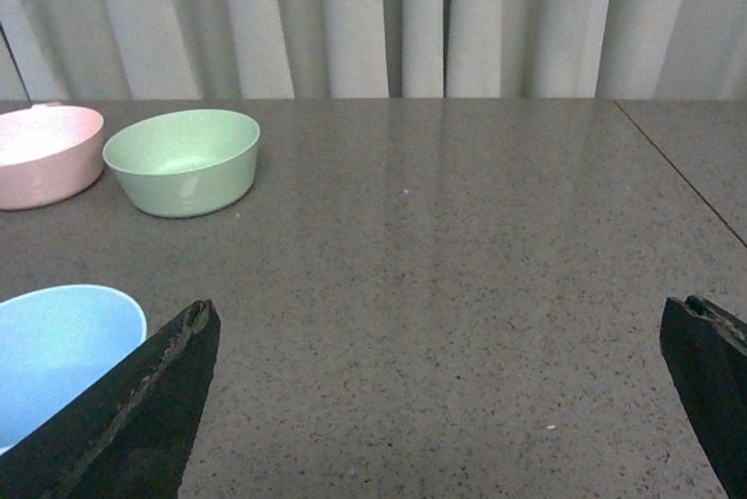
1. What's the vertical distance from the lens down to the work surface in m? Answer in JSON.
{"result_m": 0.224}
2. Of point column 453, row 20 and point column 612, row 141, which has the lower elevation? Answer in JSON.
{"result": "point column 612, row 141"}
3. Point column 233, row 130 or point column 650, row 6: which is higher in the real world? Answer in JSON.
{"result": "point column 650, row 6"}
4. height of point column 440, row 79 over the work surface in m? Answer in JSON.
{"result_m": 0.021}
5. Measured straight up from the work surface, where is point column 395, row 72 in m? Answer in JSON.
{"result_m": 0.026}
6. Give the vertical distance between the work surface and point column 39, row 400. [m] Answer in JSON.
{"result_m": 0.034}
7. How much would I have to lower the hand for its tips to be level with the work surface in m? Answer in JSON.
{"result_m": 0.154}
